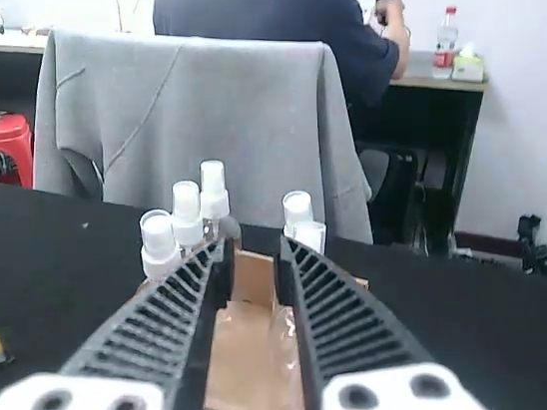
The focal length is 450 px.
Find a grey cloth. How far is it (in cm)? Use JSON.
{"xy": [196, 114], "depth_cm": 64.3}
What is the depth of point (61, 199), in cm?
58.1
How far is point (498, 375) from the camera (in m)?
0.325
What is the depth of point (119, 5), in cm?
168.2
